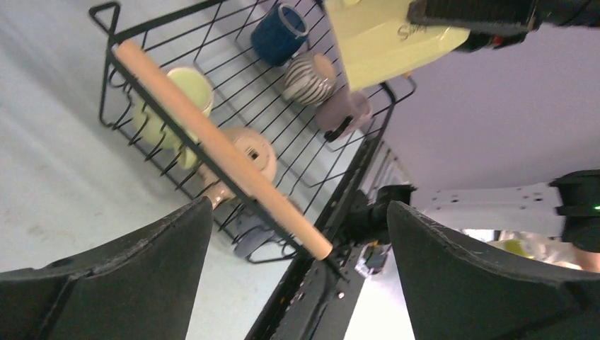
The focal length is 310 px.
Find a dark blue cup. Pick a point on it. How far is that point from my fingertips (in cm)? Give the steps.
Where the fingertips would meet: at (298, 207), depth ≈ 14.9 cm
Dark blue cup: at (280, 33), depth ≈ 55.2 cm
Forward = object depth - fingertip depth = 55.2 - 14.9 = 40.3 cm
Right of the fingertips ≈ -3.7 cm
Down from the fingertips ≈ -26.8 cm
Distance = sqrt(forward^2 + right^2 + down^2) = sqrt(40.3^2 + (-3.7)^2 + (-26.8)^2) = 48.5 cm
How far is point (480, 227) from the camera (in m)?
0.445
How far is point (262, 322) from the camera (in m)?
0.434
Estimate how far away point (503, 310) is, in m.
0.063
